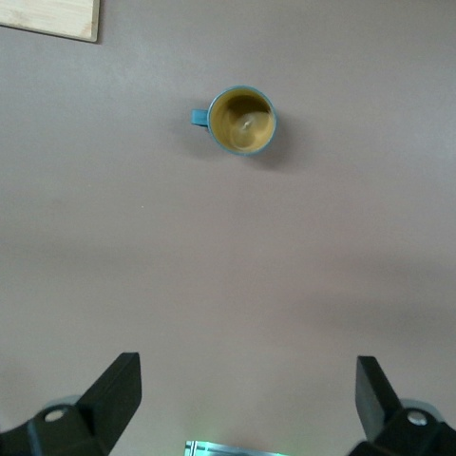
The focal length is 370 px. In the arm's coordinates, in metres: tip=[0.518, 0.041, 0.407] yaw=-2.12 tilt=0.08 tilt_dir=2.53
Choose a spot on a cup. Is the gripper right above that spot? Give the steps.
Cup: pixel (240, 119)
Spot straight below the gripper: (267, 216)
Error right in the picture ~ -0.036 m
Error up in the picture ~ 0.143 m
Picture right, in the arm's axes = (cos(yaw), sin(yaw)) = (cos(-2.12), sin(-2.12)) = (-0.522, -0.853)
Picture up, in the arm's axes = (-sin(yaw), cos(yaw)) = (0.853, -0.522)
Move = error right * picture right + error up * picture up = -0.036 * (-0.522, -0.853) + 0.143 * (0.853, -0.522) = (0.141, -0.044) m
Goal = tip + move = (0.518, 0.041) + (0.141, -0.044) = (0.659, -0.003) m
Distance to move = sqrt(0.141**2 + (-0.044)**2) = 0.148 m
Lined up (within 0.02 m)? 0.148 >= 0.02, so no
